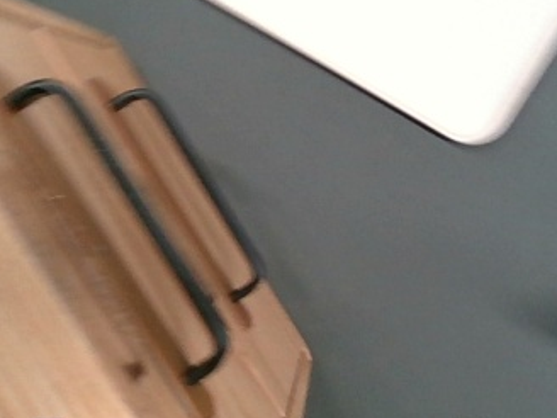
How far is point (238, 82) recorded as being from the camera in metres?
0.587

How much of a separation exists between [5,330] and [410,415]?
437 mm

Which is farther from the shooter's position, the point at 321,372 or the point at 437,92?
the point at 321,372

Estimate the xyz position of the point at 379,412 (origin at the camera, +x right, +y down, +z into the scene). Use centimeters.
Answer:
(9.5, 19.1, 61.1)

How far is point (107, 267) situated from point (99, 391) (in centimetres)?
7.0

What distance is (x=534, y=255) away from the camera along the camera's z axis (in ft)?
1.888

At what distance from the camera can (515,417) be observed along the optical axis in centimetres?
59.6

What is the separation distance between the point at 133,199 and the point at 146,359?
77mm

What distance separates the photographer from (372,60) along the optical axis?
56.8 cm

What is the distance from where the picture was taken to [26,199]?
0.286 m

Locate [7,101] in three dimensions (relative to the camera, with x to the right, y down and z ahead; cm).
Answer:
(-13.0, -5.2, 31.7)

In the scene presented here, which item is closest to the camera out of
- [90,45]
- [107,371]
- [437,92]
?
[107,371]

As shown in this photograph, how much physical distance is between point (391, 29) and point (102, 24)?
258mm

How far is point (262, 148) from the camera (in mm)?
592

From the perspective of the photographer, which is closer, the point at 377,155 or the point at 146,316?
the point at 146,316

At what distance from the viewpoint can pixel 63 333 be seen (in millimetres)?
265

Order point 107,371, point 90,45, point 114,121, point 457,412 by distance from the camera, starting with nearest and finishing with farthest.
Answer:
point 107,371 < point 114,121 < point 90,45 < point 457,412

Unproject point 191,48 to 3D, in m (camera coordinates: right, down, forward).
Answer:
(-0.078, -0.144, 0.587)

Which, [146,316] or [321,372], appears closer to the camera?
[146,316]

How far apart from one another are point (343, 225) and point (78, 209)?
310mm

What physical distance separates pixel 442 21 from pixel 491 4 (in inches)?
1.70

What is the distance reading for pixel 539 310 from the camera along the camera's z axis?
1.906 ft

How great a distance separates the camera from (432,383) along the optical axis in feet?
1.974
